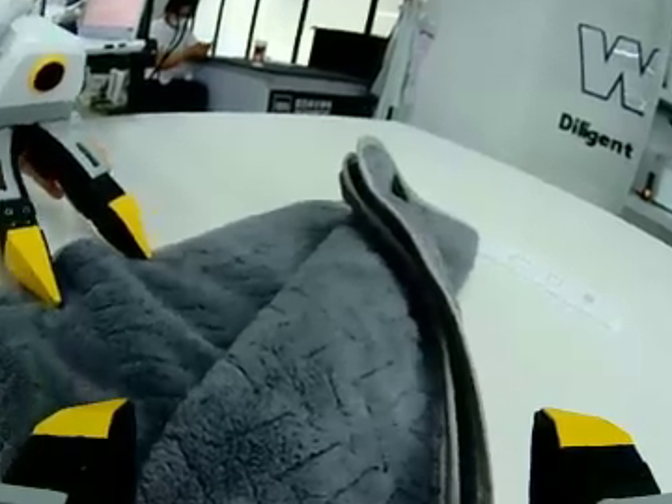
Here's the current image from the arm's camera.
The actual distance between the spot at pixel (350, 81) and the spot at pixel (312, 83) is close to 0.3 meters.
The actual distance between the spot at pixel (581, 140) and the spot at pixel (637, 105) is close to 0.5 meters.
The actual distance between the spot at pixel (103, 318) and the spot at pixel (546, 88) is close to 2.7 meters.
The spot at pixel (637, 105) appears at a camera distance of 1.7 meters.
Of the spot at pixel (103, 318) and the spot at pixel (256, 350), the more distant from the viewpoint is the spot at pixel (103, 318).
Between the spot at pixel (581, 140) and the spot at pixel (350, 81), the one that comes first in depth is the spot at pixel (581, 140).
